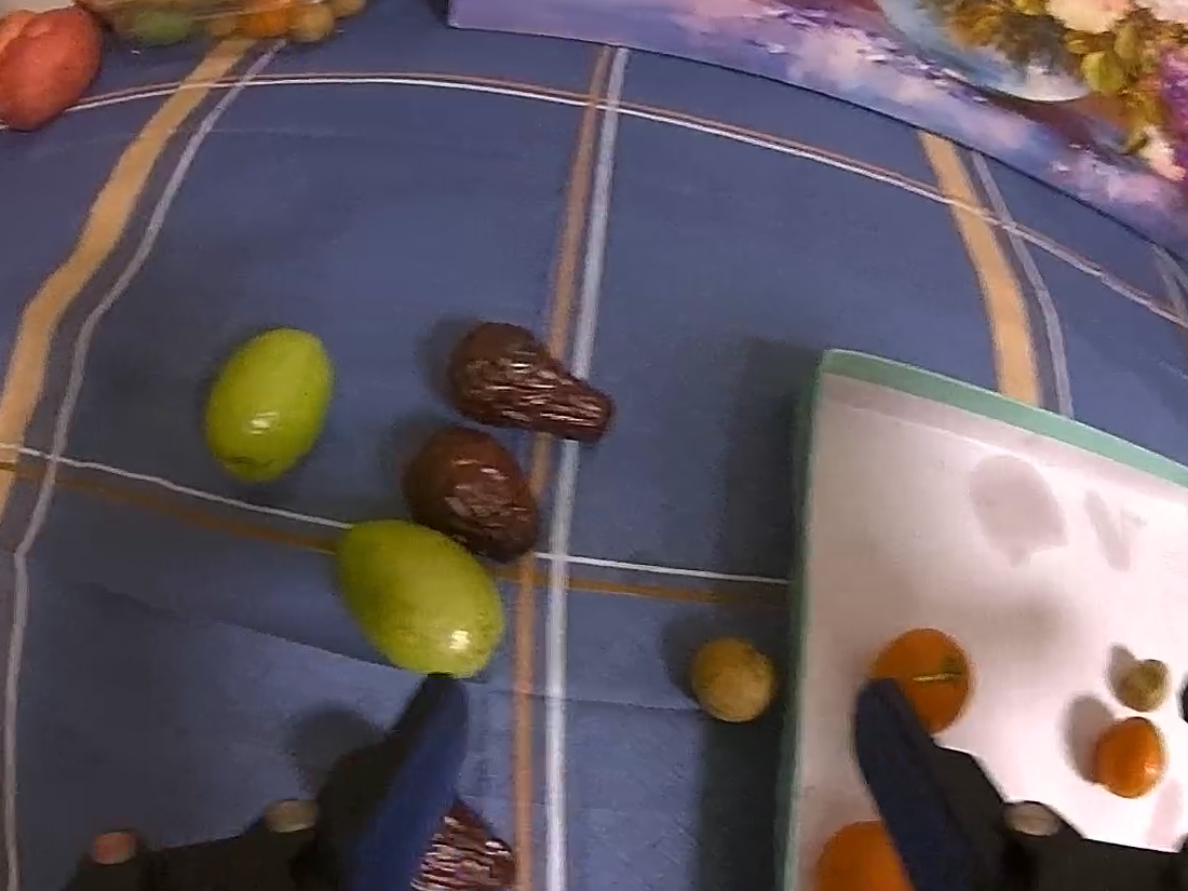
If a divider is placed between the wrinkled dark brown avocado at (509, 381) and the small yellow fruit at (730, 673), on which side of it in the image does the wrinkled dark brown avocado end up, left or right?
[1] left
[2] right
[1] left

Which of the wrinkled dark brown avocado or the small yellow fruit at (730, 673) would a right-to-left scan of the image pass over second?
[1] the wrinkled dark brown avocado
[2] the small yellow fruit
[1] the wrinkled dark brown avocado

